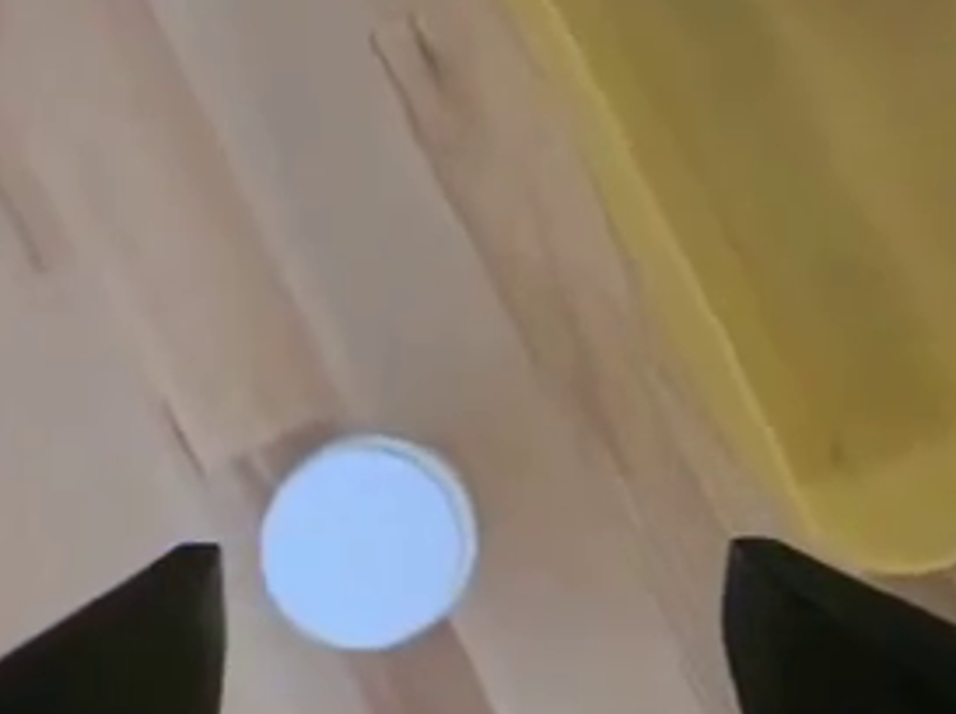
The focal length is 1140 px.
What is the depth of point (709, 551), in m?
0.262
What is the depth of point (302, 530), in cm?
20.1
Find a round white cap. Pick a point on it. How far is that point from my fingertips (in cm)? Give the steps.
Where the fingertips would meet: at (488, 595), depth ≈ 11.0 cm
Round white cap: at (369, 512), depth ≈ 20.0 cm
Ahead = object depth - fingertip depth = 20.0 - 11.0 = 9.0 cm
Right of the fingertips ≈ -1.3 cm
Down from the fingertips ≈ 0.1 cm
Distance = sqrt(ahead^2 + right^2 + down^2) = sqrt(9.0^2 + (-1.3)^2 + 0.1^2) = 9.1 cm
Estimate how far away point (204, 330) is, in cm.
27.4
